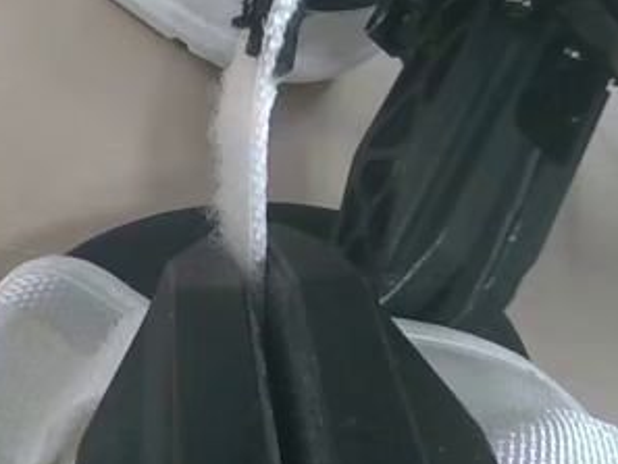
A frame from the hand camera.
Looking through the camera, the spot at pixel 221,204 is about 3.4 inches away.
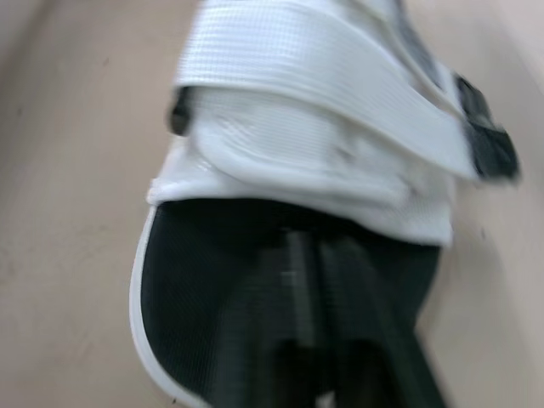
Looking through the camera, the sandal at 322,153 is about 3.4 inches away.
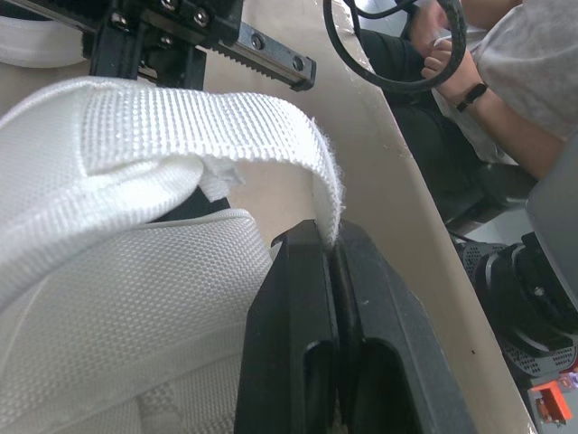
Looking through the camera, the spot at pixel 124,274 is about 3.3 inches away.
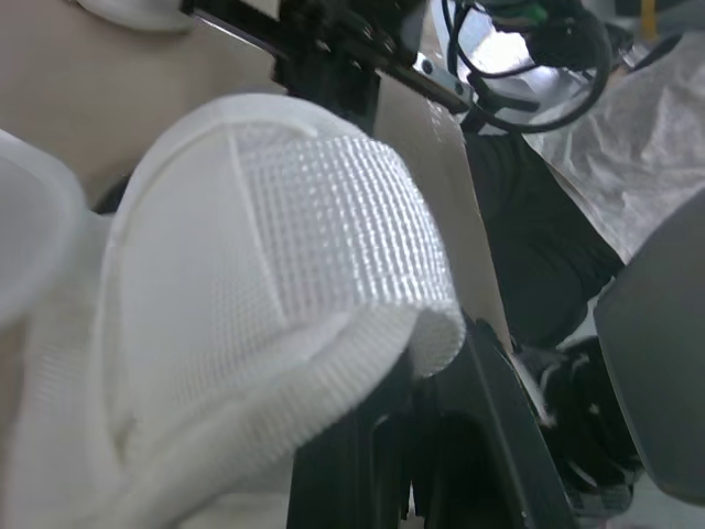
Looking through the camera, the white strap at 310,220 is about 2.2 inches away.
